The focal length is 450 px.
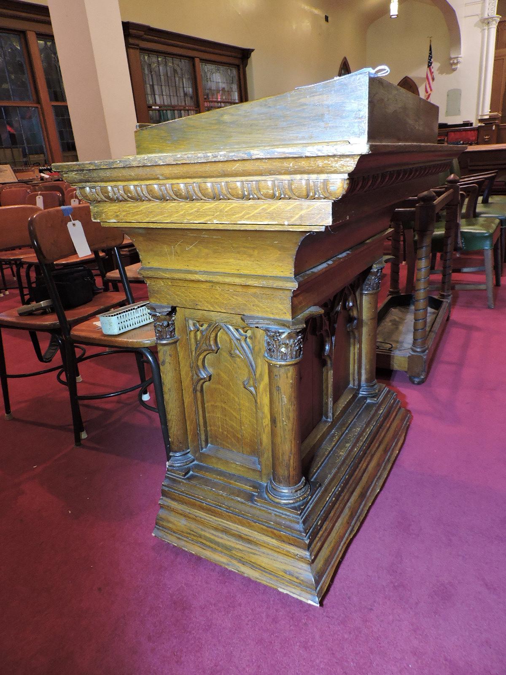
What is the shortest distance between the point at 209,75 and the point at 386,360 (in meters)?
7.27

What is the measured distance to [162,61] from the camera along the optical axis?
694cm

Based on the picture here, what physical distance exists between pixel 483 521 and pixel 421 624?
0.42 m

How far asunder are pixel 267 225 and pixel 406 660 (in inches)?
37.7

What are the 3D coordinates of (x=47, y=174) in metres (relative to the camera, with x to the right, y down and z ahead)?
(-3.06, -2.43, 6.73)

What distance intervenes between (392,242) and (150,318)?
1804 millimetres

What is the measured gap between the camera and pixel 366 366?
1.65 m

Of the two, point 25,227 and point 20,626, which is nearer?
point 20,626

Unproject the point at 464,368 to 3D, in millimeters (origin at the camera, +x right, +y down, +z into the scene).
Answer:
(1067, 156, 2277)

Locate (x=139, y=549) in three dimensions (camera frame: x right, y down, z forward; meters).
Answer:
(-0.33, 0.61, 1.31)

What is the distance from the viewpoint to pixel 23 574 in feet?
4.10

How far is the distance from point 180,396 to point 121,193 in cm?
55

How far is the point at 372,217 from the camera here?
1365mm

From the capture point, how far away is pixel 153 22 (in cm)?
641

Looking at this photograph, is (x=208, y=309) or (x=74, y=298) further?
(x=74, y=298)

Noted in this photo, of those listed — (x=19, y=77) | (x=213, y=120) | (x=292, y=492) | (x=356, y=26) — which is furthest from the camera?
(x=356, y=26)

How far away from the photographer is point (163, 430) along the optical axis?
1521mm

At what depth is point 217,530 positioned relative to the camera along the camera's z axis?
1.22 metres

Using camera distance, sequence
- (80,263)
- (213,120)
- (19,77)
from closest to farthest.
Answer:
(213,120)
(80,263)
(19,77)

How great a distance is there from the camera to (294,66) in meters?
8.93

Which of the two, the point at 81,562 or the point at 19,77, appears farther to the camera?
the point at 19,77

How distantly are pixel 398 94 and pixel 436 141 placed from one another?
28.4 inches

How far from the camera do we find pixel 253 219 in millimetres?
870
